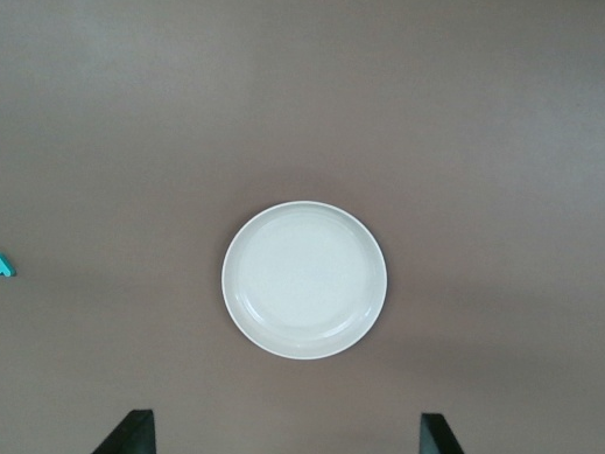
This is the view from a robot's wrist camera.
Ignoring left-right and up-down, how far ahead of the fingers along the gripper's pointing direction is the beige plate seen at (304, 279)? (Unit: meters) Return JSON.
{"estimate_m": 0.400}
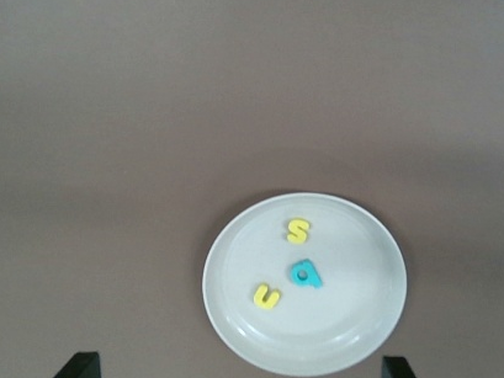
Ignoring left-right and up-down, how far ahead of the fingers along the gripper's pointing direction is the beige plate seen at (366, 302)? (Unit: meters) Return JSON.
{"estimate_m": 0.313}
